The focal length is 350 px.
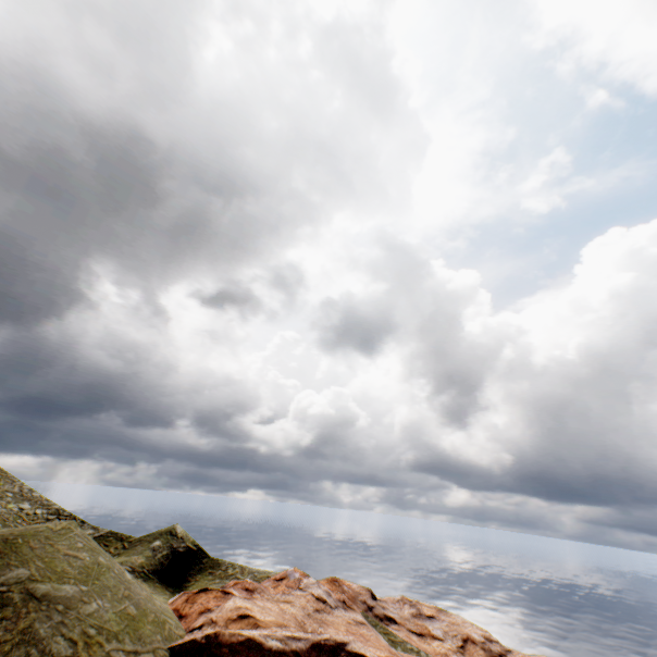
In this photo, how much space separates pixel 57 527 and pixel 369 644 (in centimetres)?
2249

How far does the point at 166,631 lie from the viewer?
1933cm

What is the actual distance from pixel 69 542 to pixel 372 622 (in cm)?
2722

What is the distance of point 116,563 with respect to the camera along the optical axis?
2173cm

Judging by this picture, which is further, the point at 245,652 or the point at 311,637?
the point at 311,637

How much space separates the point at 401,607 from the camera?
37.7 m

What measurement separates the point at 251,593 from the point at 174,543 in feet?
52.5

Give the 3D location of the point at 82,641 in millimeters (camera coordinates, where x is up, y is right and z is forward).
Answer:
(-13733, -10803, 15270)

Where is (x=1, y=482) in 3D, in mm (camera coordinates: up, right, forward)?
(-19038, -40370, 43198)

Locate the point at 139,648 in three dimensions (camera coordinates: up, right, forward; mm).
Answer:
(-15678, -9219, 16996)

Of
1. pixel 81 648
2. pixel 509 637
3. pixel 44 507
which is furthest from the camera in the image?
pixel 509 637

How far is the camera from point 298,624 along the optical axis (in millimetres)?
24023

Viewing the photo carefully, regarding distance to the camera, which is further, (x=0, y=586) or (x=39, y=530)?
(x=39, y=530)

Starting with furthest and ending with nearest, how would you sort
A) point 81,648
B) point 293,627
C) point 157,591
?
point 157,591 > point 293,627 > point 81,648

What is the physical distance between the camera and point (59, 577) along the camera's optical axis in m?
17.5

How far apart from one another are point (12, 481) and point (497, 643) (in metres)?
60.7

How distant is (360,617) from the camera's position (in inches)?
1209

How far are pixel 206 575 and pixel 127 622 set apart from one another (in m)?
19.7

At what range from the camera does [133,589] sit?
20609 millimetres

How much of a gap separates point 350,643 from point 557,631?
91.9 meters

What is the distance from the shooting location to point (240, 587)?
26.0m

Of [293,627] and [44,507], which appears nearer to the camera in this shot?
[293,627]

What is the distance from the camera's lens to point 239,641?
1869cm
